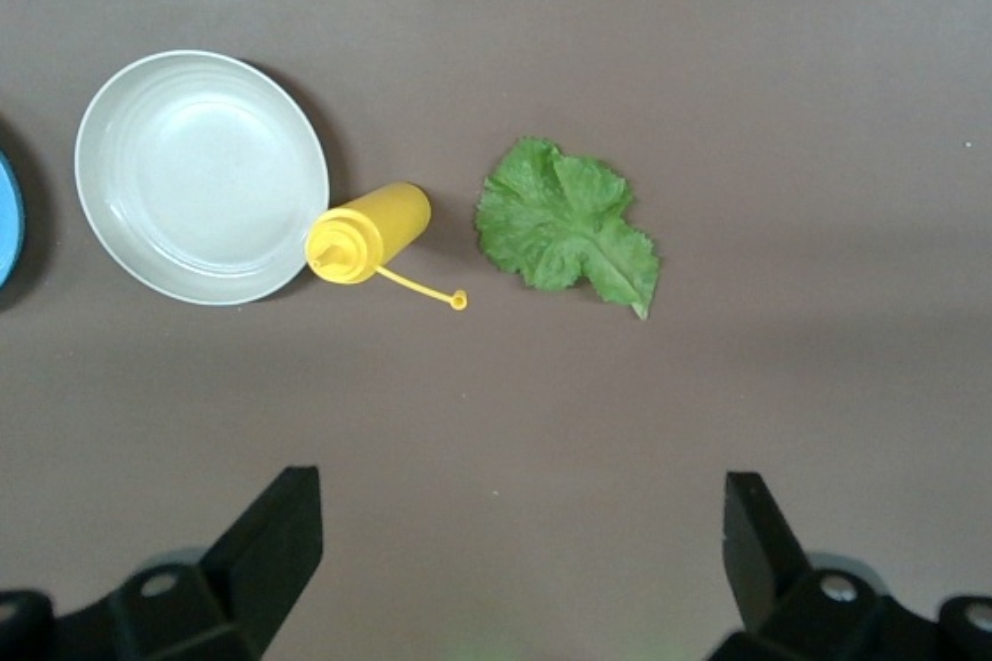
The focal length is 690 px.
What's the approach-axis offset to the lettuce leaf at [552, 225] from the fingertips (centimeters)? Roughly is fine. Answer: 39 cm.
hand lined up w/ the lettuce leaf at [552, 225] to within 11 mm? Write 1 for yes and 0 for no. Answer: 0
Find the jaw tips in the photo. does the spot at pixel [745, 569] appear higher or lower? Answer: Lower.
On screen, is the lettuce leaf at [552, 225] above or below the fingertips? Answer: Above.
